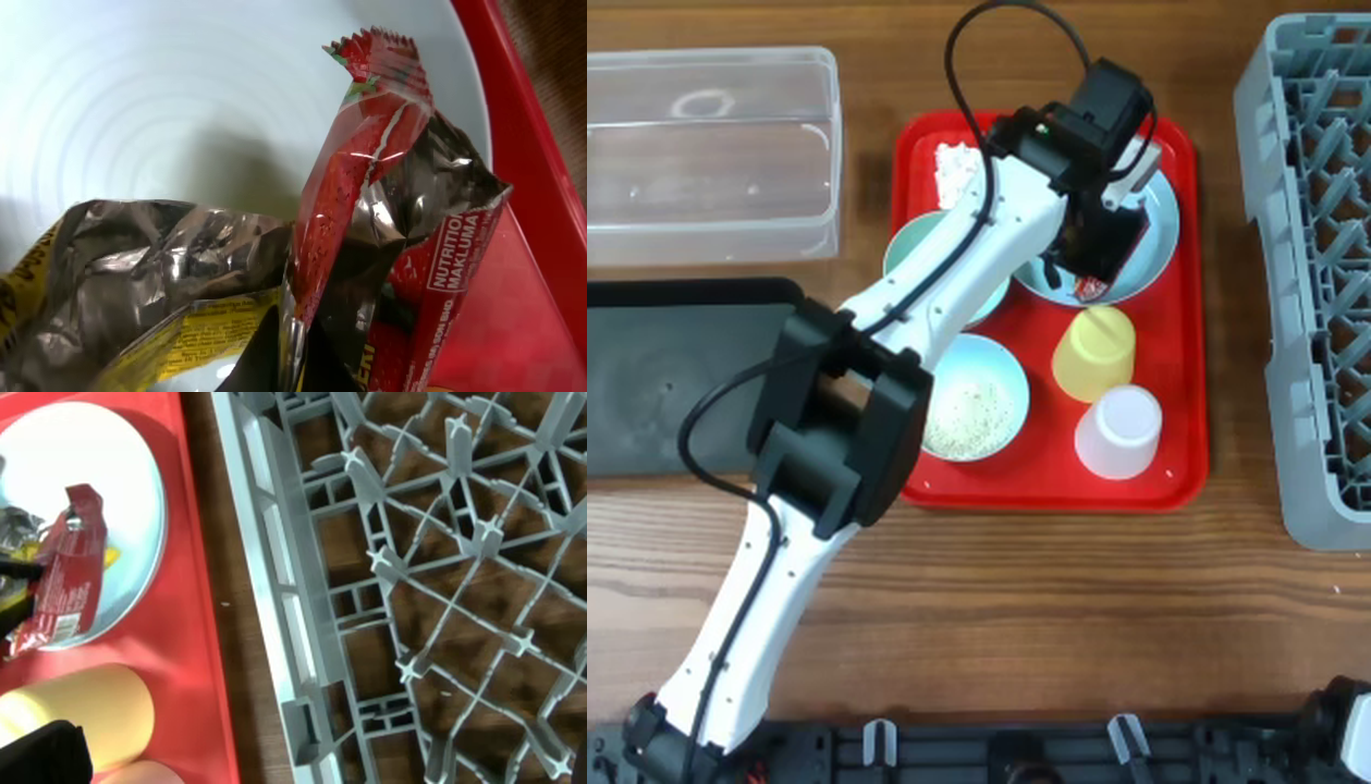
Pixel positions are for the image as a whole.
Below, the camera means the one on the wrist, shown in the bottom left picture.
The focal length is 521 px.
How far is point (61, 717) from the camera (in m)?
0.294
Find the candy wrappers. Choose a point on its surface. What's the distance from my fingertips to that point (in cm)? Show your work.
Where the fingertips would meet: at (325, 749), depth ≈ 9.5 cm
Candy wrappers: at (64, 576), depth ≈ 32.9 cm
Forward = object depth - fingertip depth = 32.9 - 9.5 = 23.4 cm
Right of the fingertips ≈ -16.6 cm
Down from the fingertips ≈ -2.3 cm
Total distance = √(forward² + right² + down²) = √(23.4² + (-16.6)² + (-2.3)²) = 28.8 cm
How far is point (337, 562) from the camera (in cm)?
33.9
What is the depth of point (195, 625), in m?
0.366
